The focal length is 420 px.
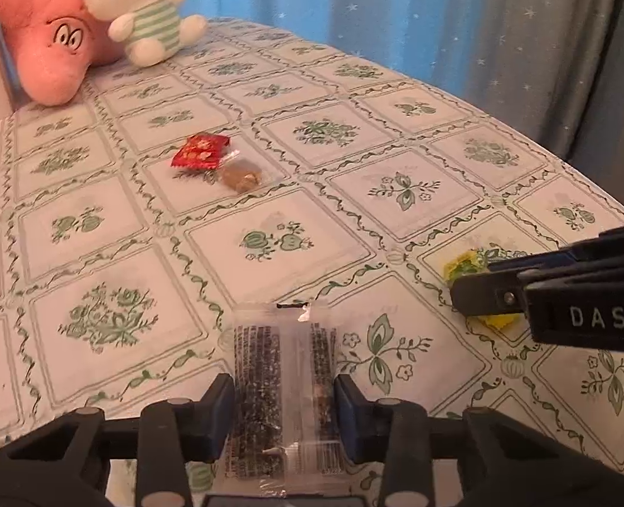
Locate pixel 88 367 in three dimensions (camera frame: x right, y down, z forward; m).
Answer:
(-0.105, 0.053, 0.171)

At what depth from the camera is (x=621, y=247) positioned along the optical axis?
0.15 metres

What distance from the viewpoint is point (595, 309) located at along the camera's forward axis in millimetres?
97

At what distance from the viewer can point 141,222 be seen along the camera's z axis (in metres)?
0.24

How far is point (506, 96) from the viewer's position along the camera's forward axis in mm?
994

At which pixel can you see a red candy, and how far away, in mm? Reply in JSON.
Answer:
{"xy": [200, 151], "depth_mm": 279}

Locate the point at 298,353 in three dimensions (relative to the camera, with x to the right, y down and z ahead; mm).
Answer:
(-5, 38, 156)

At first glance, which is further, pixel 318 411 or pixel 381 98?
pixel 381 98

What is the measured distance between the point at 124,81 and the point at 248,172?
26.7 cm

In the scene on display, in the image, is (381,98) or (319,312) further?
(381,98)

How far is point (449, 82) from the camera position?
100.6 centimetres

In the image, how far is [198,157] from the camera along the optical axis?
277mm

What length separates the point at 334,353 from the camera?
0.521ft

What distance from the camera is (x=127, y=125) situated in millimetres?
330

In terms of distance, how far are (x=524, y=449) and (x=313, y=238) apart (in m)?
0.18

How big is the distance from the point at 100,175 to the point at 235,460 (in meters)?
0.23

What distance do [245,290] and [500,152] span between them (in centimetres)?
25.0

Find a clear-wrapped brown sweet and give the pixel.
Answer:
[242,177]
